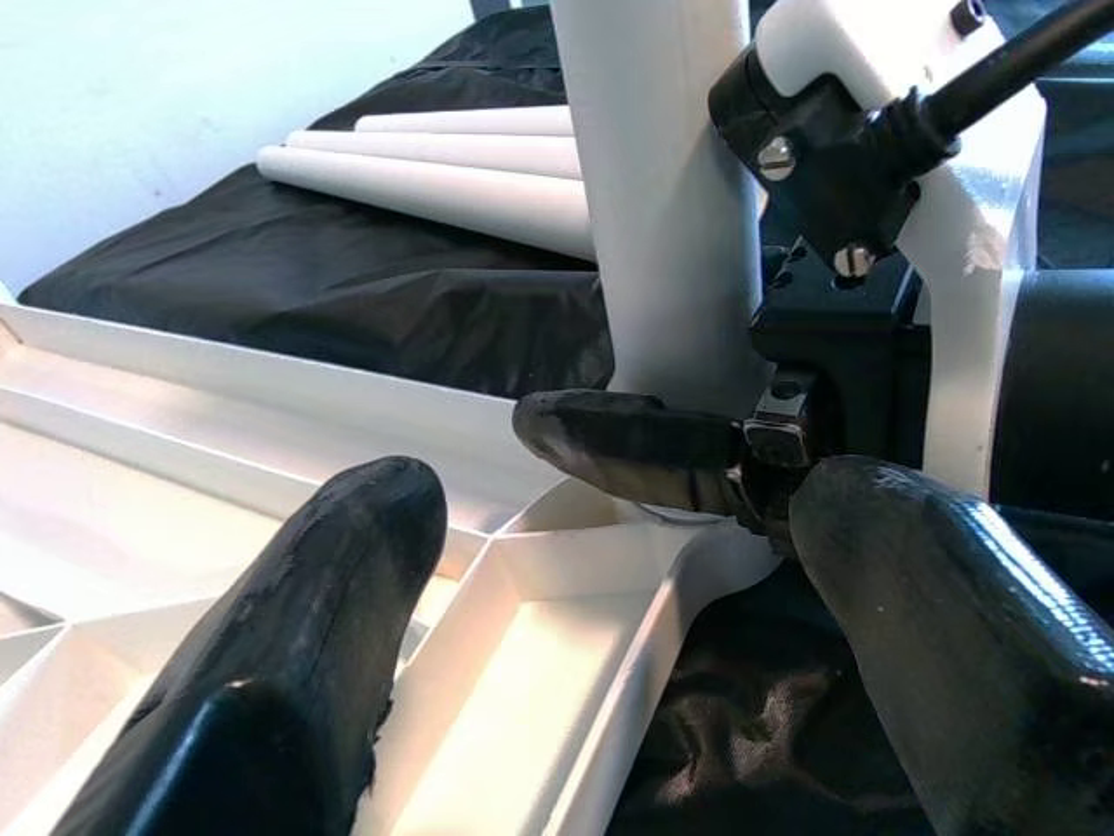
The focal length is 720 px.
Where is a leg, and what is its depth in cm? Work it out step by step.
Location: (651, 209)
Edge pixels: (588, 211), (755, 202)
Apparent size = sqrt((755 - 588)**2 + (211 - 202)**2) = 167 px
Real size ~ 3.2 cm
Depth = focal length * real size / apparent size = 720 * 3.2 / 167 = 13.8 cm
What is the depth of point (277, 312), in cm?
33.0
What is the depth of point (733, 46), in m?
0.115
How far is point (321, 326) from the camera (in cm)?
31.1
